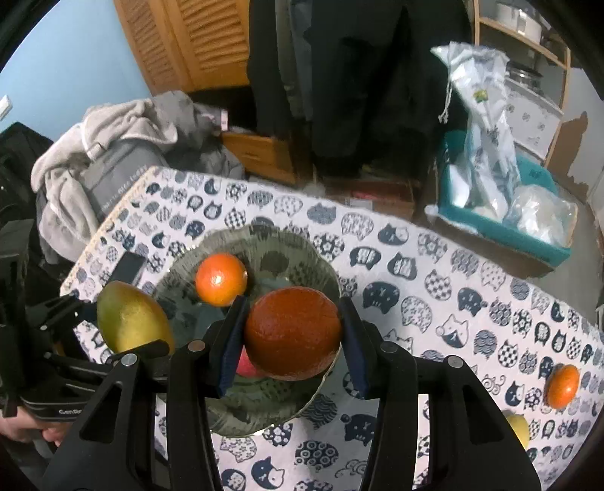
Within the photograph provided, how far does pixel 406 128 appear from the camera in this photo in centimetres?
41.8

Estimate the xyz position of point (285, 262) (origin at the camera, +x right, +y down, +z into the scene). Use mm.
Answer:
(-8, 24, 305)

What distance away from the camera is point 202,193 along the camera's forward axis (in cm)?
40.1

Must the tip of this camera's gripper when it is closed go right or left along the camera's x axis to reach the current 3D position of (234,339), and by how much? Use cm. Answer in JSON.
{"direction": "left", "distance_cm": 2.4}

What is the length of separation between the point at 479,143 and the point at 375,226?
0.932ft

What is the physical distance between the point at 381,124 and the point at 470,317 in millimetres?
438

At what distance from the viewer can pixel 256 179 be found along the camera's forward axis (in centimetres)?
93.6

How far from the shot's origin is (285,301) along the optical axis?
0.319 ft

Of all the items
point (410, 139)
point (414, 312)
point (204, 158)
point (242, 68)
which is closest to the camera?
point (414, 312)

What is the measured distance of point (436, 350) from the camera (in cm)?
19.8

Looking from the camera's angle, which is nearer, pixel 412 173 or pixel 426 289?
pixel 426 289

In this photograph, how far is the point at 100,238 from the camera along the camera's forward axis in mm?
389

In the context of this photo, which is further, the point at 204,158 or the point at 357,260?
the point at 204,158

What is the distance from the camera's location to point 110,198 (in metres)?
0.433

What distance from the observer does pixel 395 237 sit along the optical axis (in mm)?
270

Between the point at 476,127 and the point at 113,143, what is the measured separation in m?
0.752

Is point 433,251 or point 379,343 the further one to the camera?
point 433,251

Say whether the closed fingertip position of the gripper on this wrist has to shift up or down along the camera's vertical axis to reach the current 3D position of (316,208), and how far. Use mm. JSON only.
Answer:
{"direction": "up", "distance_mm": 87}

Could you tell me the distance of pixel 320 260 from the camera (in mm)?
248

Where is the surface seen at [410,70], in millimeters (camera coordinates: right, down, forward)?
(231, -339, 314)

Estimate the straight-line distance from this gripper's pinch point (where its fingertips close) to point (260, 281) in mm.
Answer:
178

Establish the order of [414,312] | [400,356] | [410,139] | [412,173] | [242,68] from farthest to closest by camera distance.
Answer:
[412,173] > [242,68] > [410,139] > [414,312] > [400,356]

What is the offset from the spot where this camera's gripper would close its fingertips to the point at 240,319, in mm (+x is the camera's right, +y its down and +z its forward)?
(-24, -3, -32)

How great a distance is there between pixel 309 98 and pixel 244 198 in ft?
0.857

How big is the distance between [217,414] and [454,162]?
61.4 cm

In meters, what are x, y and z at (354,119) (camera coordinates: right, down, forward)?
(0.127, -0.255, 0.414)

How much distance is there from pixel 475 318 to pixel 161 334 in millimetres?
327
